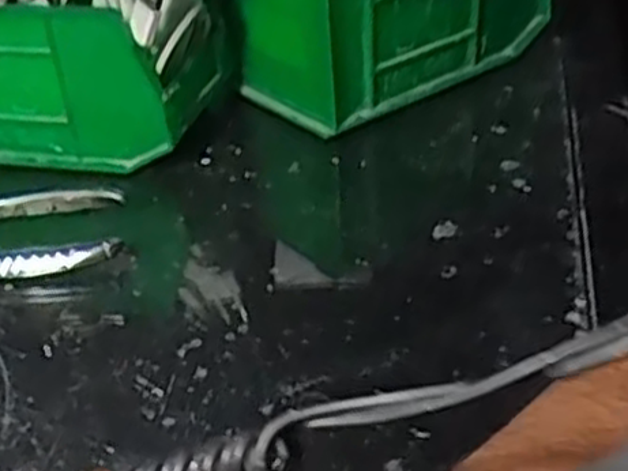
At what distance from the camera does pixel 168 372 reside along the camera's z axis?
37.1 centimetres

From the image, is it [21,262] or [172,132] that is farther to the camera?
[172,132]

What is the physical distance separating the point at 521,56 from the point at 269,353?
28.4 centimetres

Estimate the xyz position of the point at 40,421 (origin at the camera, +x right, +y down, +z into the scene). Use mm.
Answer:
(-101, 68, 351)

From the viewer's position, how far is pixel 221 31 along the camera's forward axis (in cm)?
54.4

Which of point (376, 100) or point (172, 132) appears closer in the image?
point (172, 132)

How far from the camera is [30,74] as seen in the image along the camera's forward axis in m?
0.49

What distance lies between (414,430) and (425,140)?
210 millimetres

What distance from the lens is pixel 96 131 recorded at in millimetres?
493

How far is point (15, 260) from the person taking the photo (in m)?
0.43

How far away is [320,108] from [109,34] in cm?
11.4

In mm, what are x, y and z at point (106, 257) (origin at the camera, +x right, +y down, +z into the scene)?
(-92, 10, 429)

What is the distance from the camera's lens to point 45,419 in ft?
1.15

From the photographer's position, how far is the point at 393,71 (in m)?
0.53

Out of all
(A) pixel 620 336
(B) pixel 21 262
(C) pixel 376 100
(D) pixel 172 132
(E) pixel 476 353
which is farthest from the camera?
(C) pixel 376 100

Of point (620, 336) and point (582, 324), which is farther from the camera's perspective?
point (582, 324)

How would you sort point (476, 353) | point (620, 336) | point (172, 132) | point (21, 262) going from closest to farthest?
point (620, 336)
point (476, 353)
point (21, 262)
point (172, 132)

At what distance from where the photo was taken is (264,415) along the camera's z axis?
0.35 metres

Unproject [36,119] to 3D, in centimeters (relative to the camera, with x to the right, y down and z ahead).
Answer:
(-14.3, -6.0, 50.2)

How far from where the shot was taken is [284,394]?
0.35 metres

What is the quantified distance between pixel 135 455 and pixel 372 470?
8.3 cm

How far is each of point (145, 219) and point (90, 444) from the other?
0.458ft

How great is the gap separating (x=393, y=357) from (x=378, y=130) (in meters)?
0.18
